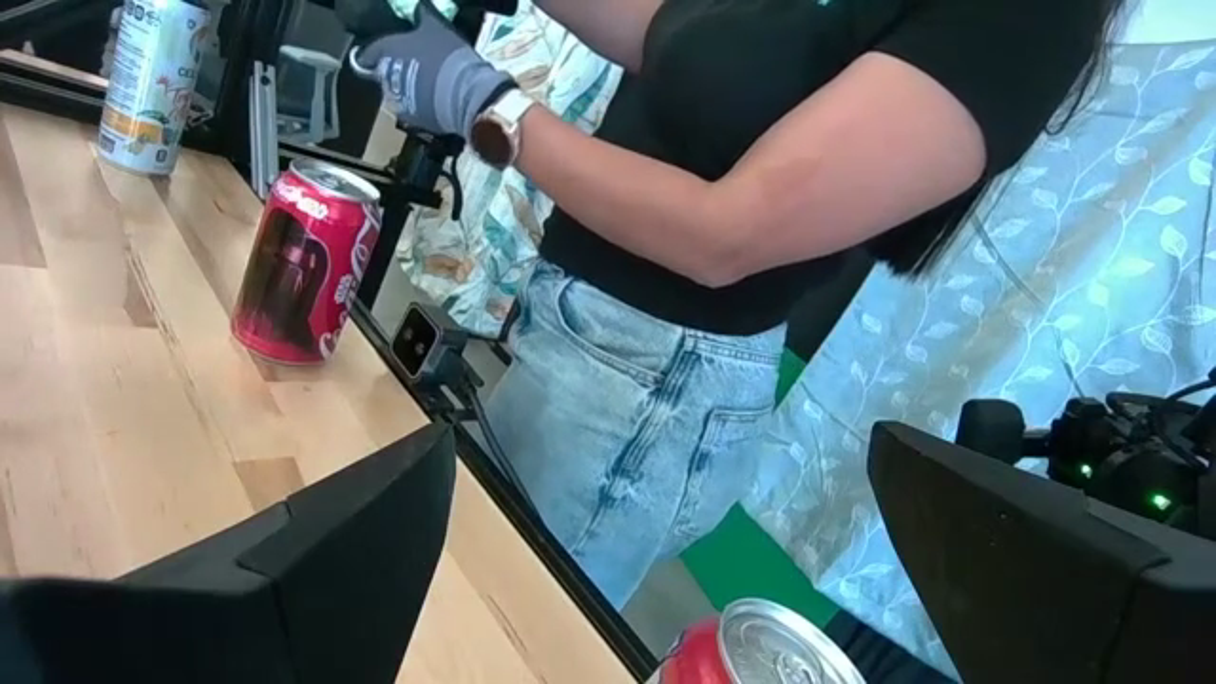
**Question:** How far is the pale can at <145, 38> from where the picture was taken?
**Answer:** The camera is 49.7 cm from the pale can at <145, 38>.

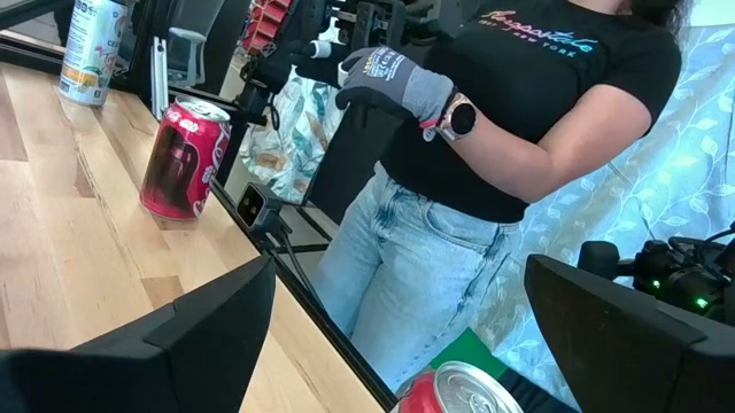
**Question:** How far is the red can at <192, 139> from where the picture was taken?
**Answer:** The camera is 36.9 cm from the red can at <192, 139>.

